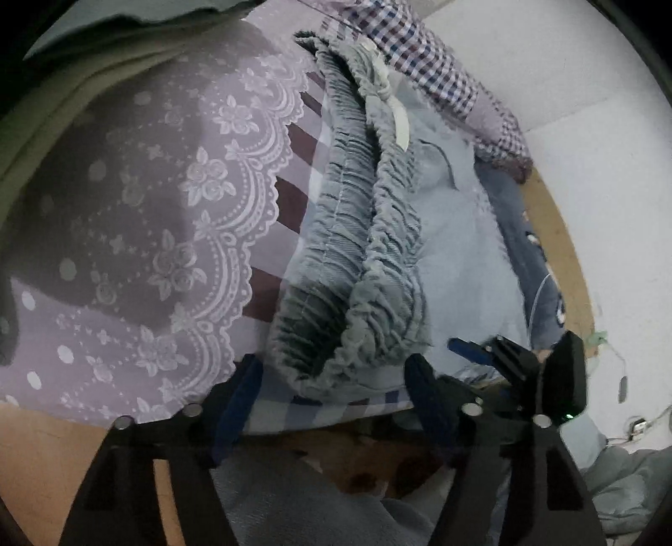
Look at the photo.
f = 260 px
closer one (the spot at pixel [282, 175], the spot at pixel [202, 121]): The spot at pixel [202, 121].
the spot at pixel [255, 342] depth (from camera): 4.6 in.
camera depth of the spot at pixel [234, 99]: 4.2 in.
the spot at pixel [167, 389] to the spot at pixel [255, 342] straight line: 1.9 in.
